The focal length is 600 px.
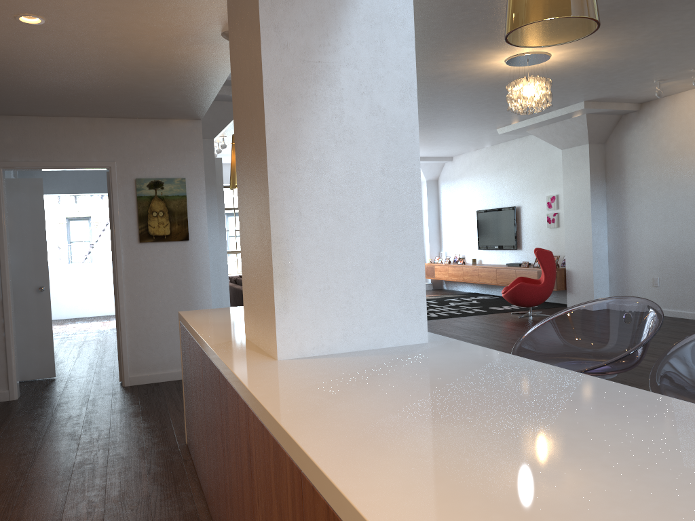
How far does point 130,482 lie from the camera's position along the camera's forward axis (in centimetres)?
330

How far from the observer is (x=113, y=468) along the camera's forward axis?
139 inches

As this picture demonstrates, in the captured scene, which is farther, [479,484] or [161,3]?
[161,3]

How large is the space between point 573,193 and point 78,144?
721 cm

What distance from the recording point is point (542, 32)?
106cm

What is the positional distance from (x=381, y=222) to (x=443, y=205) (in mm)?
11869

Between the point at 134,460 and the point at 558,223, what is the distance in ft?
27.7

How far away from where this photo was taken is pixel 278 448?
1.42 metres

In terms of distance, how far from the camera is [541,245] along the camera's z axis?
10.7 m

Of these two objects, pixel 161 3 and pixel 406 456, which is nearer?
pixel 406 456

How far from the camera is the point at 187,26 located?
11.0 ft

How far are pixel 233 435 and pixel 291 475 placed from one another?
801 millimetres

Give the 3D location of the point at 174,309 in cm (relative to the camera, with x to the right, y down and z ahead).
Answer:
(-166, 47, 579)

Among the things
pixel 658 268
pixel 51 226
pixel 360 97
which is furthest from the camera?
pixel 51 226

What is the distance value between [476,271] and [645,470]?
36.3 feet

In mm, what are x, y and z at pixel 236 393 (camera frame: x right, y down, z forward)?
(-358, 428, 1942)

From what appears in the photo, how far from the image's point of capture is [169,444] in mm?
3922

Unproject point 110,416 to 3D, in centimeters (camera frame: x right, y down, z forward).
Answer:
(-183, 120, 465)

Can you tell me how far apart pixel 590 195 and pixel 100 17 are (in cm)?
779

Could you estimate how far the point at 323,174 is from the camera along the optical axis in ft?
7.16

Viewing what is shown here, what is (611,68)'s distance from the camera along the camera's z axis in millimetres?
6553

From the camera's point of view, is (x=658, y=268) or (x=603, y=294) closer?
(x=658, y=268)

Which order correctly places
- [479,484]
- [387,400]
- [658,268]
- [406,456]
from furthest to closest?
[658,268]
[387,400]
[406,456]
[479,484]
